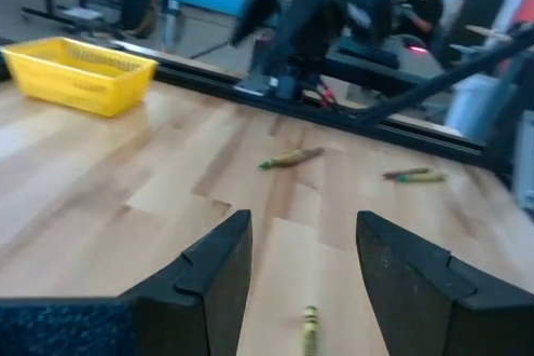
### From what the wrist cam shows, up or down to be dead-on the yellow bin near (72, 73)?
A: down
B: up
B: up

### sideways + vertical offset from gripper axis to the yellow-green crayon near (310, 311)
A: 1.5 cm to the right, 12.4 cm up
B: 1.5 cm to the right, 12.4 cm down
B: 1.5 cm to the right, 12.4 cm down

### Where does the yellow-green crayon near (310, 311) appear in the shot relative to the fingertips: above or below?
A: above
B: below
B: below

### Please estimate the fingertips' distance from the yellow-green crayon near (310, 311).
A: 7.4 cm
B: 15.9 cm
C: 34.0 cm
B: 15.9 cm

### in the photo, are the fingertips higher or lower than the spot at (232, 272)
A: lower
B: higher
B: higher

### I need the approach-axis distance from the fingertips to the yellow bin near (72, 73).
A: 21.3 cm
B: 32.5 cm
B: 32.5 cm

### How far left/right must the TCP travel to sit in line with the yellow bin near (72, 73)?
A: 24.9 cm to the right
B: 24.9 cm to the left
B: 24.9 cm to the left

